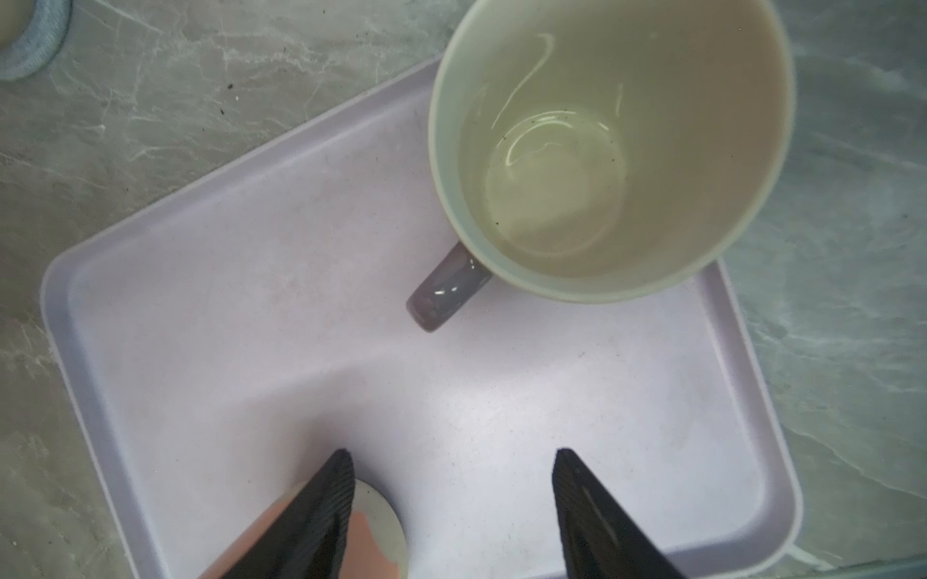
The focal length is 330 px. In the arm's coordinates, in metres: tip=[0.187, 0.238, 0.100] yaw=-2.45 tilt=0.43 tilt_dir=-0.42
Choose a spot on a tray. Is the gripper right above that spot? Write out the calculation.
Tray: at (243, 351)
Where the gripper would land: (479, 364)
Offset right in the image: about -0.147 m
Offset up in the image: about 0.000 m
Image right, in the arm's axes = (cos(yaw), sin(yaw)) = (cos(-2.45), sin(-2.45)) = (-0.770, -0.638)
Image up, in the arm's axes = (-sin(yaw), cos(yaw)) = (0.638, -0.770)
Move = offset right * image right + offset up * image up = -0.147 * (-0.770, -0.638) + 0.000 * (0.638, -0.770) = (0.113, 0.094) m
Target = tip + move = (0.187, 0.238) + (0.113, 0.094) = (0.300, 0.332) m
Length of the move = sqrt(0.113^2 + 0.094^2) = 0.147 m
Lined up (within 0.02 m)? 0.147 >= 0.02, so no
